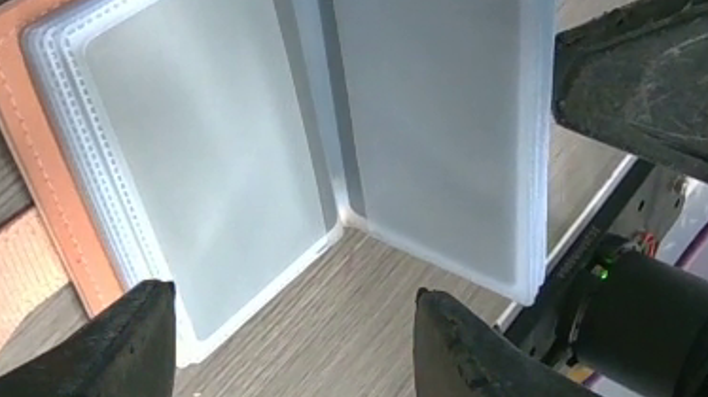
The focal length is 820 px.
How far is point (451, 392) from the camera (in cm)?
10.6
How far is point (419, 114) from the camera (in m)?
0.19
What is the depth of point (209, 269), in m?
0.20
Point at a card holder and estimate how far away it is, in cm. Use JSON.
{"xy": [296, 82], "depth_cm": 20.0}
